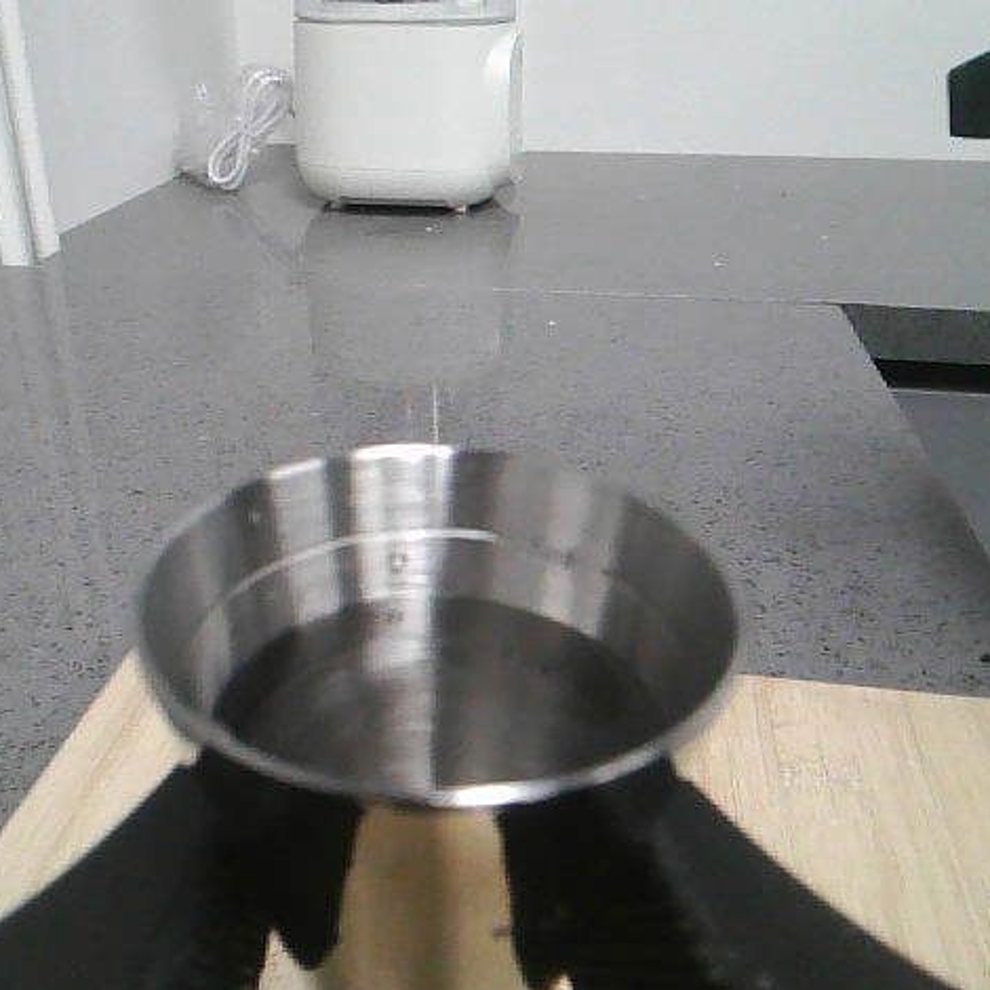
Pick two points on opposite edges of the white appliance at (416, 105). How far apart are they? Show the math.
True size ≈ 20.8 cm
Edge pixels: (295, 105), (521, 105)
Apparent size = 521 − 295 = 226 px
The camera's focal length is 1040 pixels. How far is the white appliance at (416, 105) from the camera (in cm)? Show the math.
Depth = focal length × true size ÷ apparent size = 1040 × 20.8 ÷ 226 = 95.7 cm
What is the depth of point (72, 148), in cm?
90.8
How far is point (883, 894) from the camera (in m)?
0.25
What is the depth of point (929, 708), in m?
0.31
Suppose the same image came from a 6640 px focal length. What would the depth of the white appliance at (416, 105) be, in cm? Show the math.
Depth = focal length × true size ÷ apparent size = 6640 × 20.8 ÷ 226 = 611.1 cm
